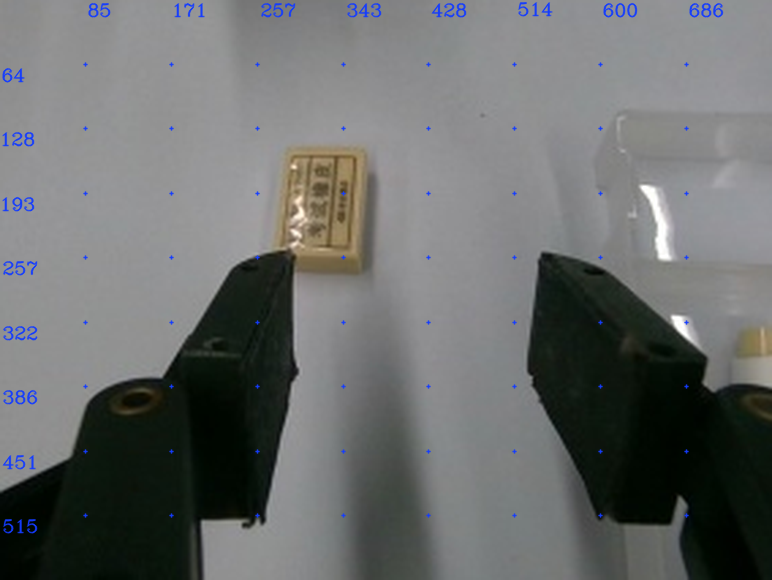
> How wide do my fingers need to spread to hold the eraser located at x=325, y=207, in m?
0.023m
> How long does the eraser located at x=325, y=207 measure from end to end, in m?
0.034m
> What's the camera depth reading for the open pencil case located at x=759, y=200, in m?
0.163m
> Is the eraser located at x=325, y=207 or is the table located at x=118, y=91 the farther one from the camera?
the table
